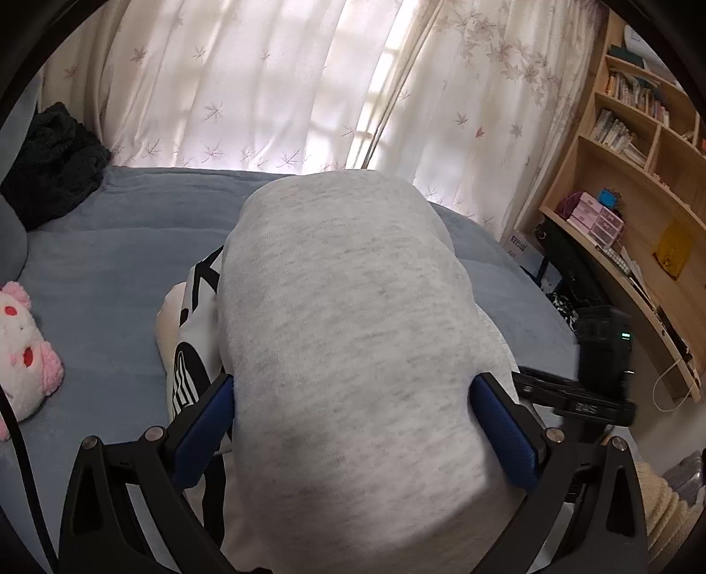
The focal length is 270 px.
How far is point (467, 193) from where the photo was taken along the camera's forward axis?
3.647 ft

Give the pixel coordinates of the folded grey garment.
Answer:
[353,345]

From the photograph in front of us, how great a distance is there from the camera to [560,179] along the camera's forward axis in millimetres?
956

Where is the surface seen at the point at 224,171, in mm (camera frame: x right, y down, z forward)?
(-397, -398, 717)

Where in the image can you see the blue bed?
[110, 274]

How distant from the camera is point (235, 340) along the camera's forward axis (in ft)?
0.379

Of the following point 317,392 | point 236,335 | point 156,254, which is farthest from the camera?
point 156,254

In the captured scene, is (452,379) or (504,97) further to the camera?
(504,97)

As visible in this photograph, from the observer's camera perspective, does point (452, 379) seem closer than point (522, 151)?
Yes

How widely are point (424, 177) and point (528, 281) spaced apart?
583 millimetres

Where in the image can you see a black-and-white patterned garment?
[190, 353]

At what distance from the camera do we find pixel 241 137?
2.319 ft

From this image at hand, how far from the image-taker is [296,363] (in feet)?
0.330

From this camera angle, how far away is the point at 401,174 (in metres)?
0.995

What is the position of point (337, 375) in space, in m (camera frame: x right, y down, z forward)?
(-0.005, 0.028, 0.098)

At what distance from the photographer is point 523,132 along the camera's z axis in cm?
82.4

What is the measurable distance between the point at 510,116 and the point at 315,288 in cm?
121.6

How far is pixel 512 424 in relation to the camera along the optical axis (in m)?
0.072

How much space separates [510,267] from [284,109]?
0.946 metres

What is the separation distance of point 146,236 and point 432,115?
0.979 meters
